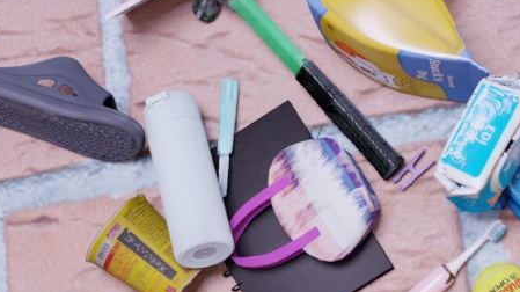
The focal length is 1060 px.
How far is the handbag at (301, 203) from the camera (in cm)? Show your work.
Edge pixels: (231, 217), (378, 217)
True size across the view ~ 16.1 cm
Size in the image = 378 - 231 = 147 px
Distance = focal length * true size / size in the image = 1060 * 16.1 / 147 = 116.1 cm
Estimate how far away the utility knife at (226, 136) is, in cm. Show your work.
Edge pixels: (231, 77), (222, 196)
True size across the view ~ 13.6 cm
Size in the image = sqrt((231 - 222)**2 + (196 - 77)**2) = 119 px
Distance = focal length * true size / size in the image = 1060 * 13.6 / 119 = 121.1 cm
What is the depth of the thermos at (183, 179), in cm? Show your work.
Edge pixels: (163, 91), (209, 267)
True size across the view ~ 20.2 cm
Size in the image = sqrt((209 - 163)**2 + (267 - 91)**2) = 182 px
Distance = focal length * true size / size in the image = 1060 * 20.2 / 182 = 117.6 cm
